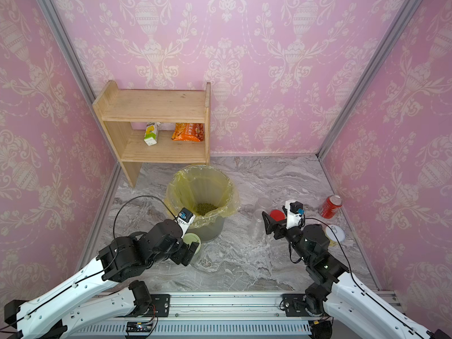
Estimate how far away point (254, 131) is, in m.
1.131
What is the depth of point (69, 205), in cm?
84.2
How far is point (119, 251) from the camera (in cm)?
44.8
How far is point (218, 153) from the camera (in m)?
1.267
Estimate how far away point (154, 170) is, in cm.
116.4
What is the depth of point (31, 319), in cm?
40.2
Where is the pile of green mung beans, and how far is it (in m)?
(203, 208), 0.986 m
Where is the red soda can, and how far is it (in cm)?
(332, 203), 90.1 cm
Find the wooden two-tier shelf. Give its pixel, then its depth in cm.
(143, 126), 99.0 cm
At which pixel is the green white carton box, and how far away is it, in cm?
(150, 138), 94.5 cm
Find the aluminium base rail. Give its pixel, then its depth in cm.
(225, 314), 74.4 cm
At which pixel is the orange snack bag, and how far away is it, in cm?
(183, 132), 96.6 cm
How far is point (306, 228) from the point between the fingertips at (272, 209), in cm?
18.9
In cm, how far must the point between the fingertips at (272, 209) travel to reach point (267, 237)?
19.3
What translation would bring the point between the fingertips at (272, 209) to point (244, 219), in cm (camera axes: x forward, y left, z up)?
18.7, 7.1, -7.3
